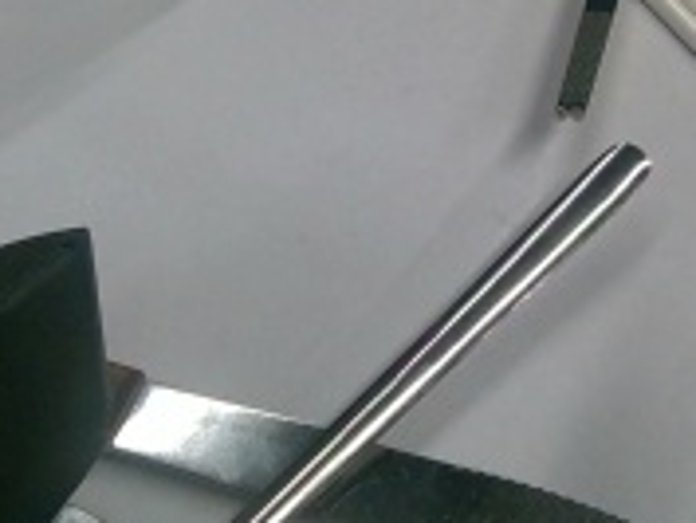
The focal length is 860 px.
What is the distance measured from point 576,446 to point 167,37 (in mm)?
132

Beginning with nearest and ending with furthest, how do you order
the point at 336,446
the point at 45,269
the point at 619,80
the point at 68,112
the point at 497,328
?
1. the point at 45,269
2. the point at 336,446
3. the point at 497,328
4. the point at 68,112
5. the point at 619,80

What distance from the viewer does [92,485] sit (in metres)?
0.14

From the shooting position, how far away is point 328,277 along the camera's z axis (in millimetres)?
168

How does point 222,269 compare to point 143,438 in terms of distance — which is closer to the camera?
point 143,438

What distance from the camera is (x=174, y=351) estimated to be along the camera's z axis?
0.513 ft

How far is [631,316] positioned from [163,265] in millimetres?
92

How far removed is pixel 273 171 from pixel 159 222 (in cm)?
2.6

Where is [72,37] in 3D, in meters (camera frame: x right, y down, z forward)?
(-0.064, -0.053, 0.203)

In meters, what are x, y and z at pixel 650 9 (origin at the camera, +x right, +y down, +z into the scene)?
(0.086, -0.072, 0.232)

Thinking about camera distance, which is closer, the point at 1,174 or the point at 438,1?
the point at 1,174

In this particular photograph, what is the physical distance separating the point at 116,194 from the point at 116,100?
2.7 centimetres

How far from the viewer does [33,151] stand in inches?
7.15

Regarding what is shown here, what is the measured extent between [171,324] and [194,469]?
30mm

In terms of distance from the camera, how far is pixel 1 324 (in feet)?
0.23

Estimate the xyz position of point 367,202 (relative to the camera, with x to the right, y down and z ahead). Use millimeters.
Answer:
(5, -13, 180)

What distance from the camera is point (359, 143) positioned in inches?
7.50

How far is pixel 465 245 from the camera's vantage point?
175mm

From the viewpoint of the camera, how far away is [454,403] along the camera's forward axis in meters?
0.15

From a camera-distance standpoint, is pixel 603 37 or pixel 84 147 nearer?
pixel 84 147

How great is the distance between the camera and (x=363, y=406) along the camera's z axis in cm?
14.8

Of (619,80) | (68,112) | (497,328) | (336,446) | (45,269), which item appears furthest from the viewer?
(619,80)
